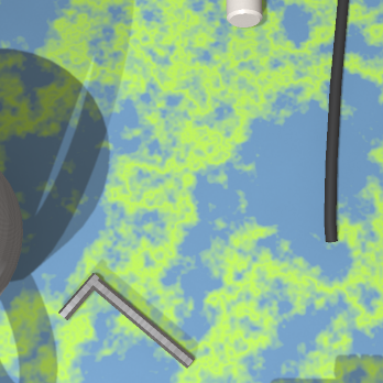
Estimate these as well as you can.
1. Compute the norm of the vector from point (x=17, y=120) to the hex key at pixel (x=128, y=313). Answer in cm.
7.6
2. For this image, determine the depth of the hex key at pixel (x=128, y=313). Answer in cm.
23.2
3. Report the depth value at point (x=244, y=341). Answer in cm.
23.3
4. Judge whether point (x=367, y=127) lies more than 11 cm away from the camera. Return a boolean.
True
